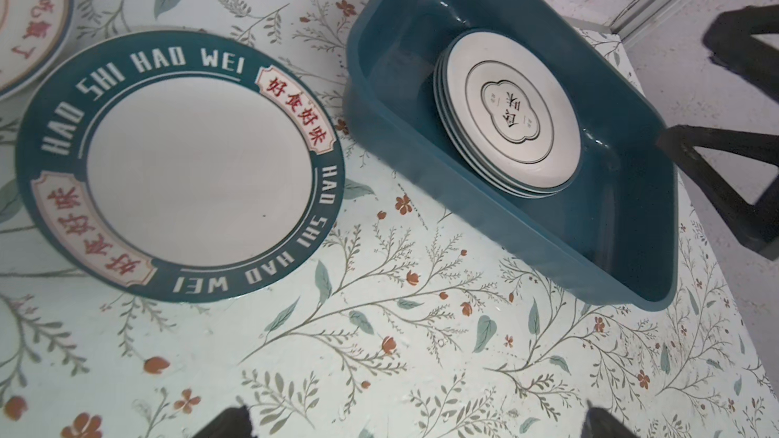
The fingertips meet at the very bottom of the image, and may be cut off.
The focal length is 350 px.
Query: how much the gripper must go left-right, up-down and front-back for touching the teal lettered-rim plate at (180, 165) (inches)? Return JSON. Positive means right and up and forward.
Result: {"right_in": -6.1, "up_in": 0.6, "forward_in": 6.7}
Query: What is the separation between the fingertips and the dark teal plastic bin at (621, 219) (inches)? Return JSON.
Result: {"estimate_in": 15.8}
